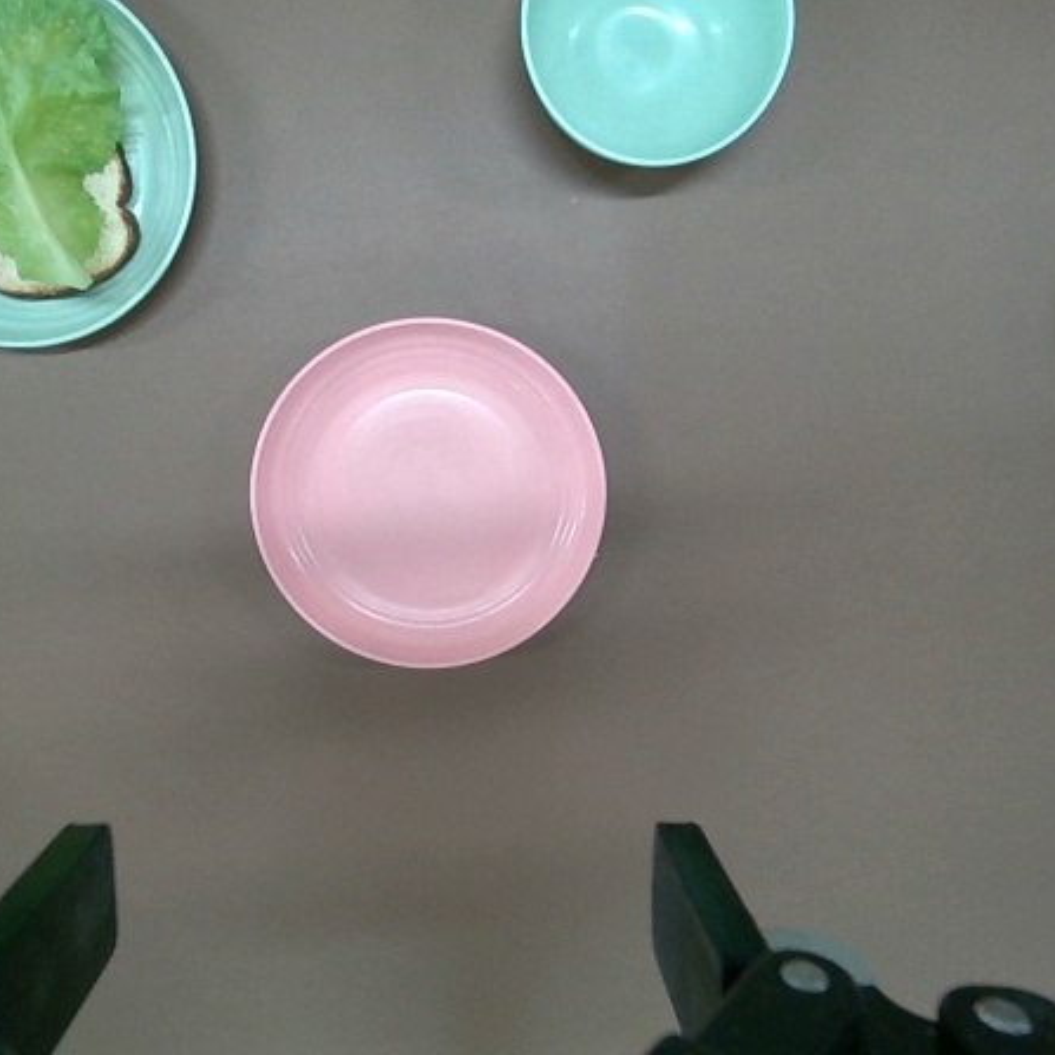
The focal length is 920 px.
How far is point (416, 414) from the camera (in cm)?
52.5
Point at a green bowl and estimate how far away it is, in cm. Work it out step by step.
Pixel: (654, 22)
Edges: (522, 44), (791, 44)
Size in the image = 791 - 522 = 269 px
Real size ≈ 13.2 cm
Distance from the camera = focal length · real size / size in the image = 920 · 13.2 / 269 = 45.1 cm
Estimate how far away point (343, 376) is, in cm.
51.1
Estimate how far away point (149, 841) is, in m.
0.566
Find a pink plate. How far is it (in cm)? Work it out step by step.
Pixel: (428, 466)
Edges: (251, 493), (605, 493)
Size in the image = 605 - 251 = 354 px
Real size ≈ 19.8 cm
Distance from the camera = focal length · real size / size in the image = 920 · 19.8 / 354 = 51.5 cm
